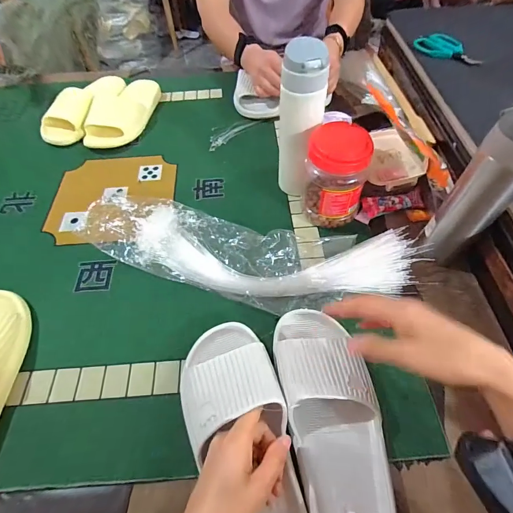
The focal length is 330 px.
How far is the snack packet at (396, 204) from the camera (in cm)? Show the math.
Edges: (360, 209), (422, 197)
Physical span ≈ 10.3 cm
Span in the image = √((422 - 360)² + (209 - 197)²) = 63 px
Depth = focal length · physical span / span in the image = 330 · 10.3 / 63 = 54.0 cm
